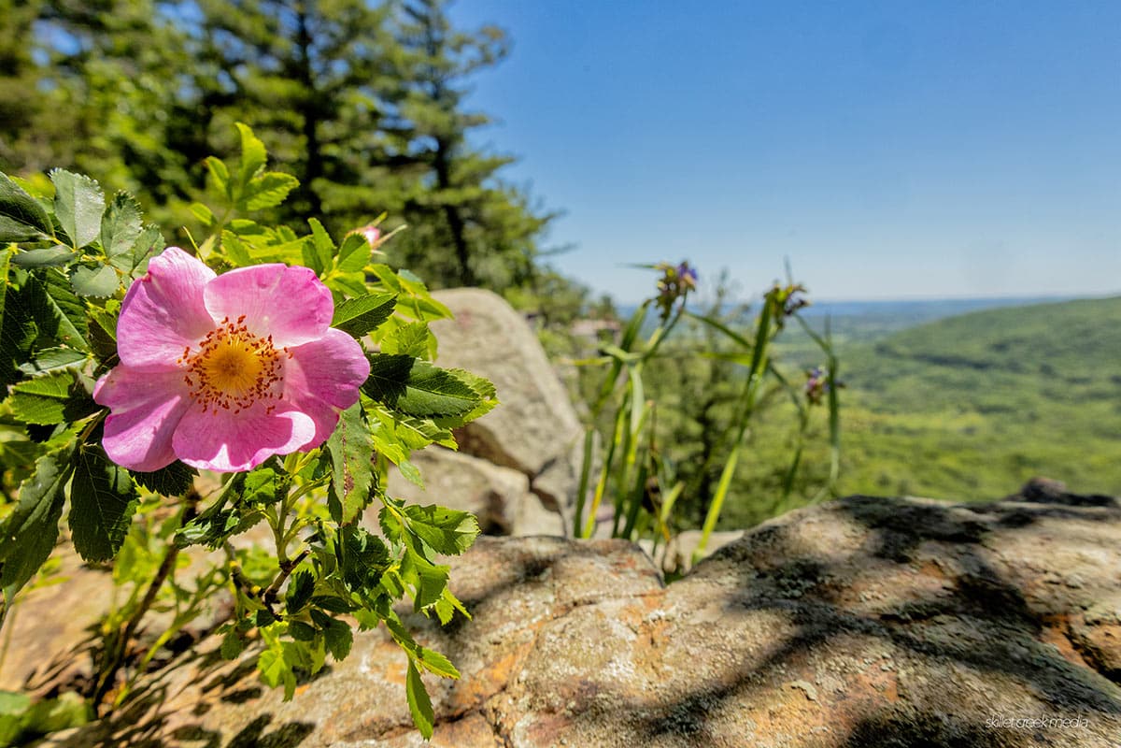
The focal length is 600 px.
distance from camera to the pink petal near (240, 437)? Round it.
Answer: I'd estimate 12cm.
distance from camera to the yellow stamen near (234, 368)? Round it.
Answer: I'd estimate 12cm.
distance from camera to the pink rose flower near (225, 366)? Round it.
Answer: I'd estimate 12cm.
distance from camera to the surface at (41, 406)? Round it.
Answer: I'd estimate 12cm.
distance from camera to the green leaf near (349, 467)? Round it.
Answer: I'd estimate 12cm.
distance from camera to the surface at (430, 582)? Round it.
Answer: I'd estimate 13cm.
